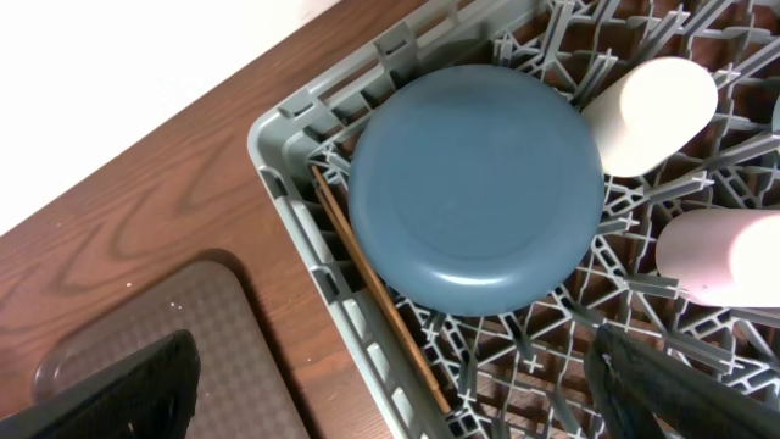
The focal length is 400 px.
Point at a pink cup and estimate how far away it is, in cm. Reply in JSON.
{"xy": [719, 243], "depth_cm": 25.0}
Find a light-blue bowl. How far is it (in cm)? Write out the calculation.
Position in the image: (478, 178)
Endpoints: (350, 190), (602, 190)
Apparent size = 602 - 350 = 252 px
True size ≈ 17.7 cm
Distance = focal length × true size / apparent size = 400 × 17.7 / 252 = 28.1 cm
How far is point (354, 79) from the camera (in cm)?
35.6
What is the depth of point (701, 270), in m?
0.267
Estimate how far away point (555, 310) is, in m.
0.347
